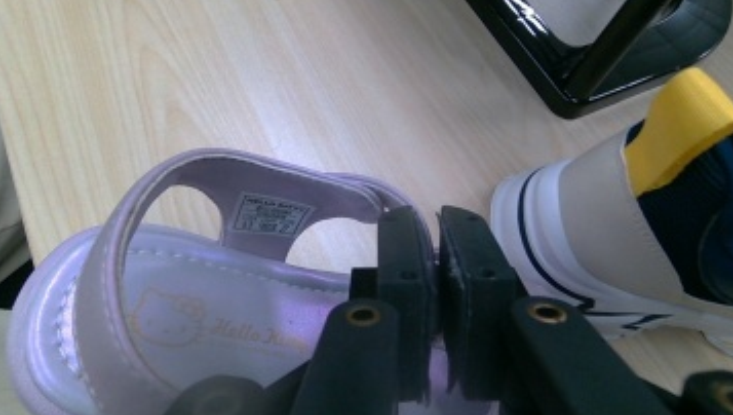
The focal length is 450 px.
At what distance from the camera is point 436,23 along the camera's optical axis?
28.0 centimetres

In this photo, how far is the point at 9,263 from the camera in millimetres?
352

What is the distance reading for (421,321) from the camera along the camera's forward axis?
0.257 ft

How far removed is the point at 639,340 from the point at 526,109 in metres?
0.136

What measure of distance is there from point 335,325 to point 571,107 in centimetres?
23.1

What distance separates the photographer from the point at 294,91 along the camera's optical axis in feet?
0.795

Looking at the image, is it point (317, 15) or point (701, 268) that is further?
point (317, 15)

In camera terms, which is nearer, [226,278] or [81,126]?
[226,278]

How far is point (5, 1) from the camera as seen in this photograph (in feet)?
0.803

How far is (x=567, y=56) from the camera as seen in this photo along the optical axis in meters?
0.261

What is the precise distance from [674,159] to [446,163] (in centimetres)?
11.5

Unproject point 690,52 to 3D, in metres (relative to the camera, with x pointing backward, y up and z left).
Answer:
(-0.279, 0.101, -0.210)

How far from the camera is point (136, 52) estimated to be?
0.791 feet

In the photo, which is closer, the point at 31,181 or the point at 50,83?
the point at 31,181

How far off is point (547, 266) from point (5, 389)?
0.266 m

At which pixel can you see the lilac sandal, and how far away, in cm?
(208,311), 13.6 cm

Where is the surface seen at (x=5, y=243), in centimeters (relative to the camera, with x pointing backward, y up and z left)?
(-34.0, -2.7, 26.6)

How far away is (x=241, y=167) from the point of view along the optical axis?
12.6cm

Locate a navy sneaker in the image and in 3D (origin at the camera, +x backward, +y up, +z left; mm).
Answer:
[672, 227], at (-143, -7, -102)
